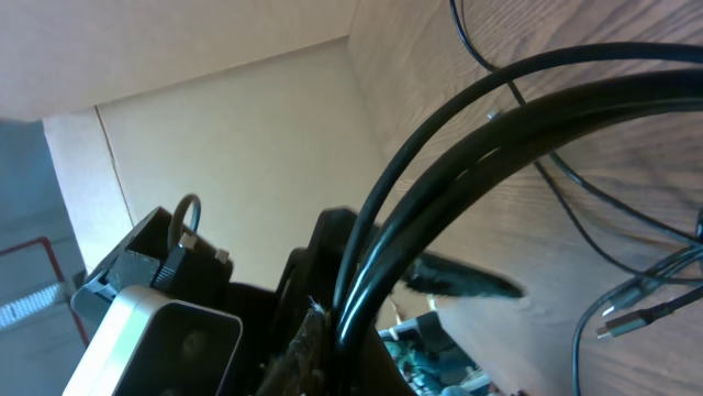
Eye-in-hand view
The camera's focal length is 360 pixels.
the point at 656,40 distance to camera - 7.6in
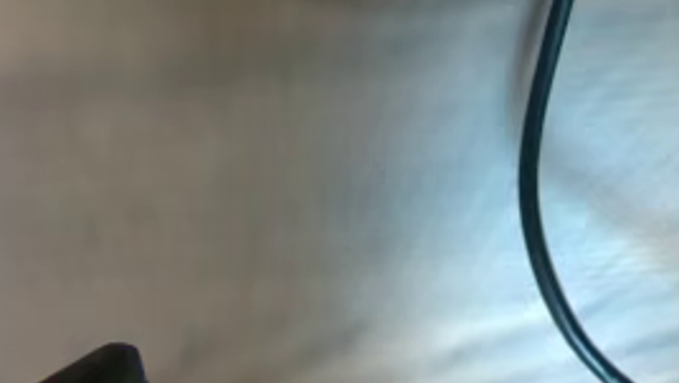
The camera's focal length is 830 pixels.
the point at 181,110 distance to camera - 8.3in
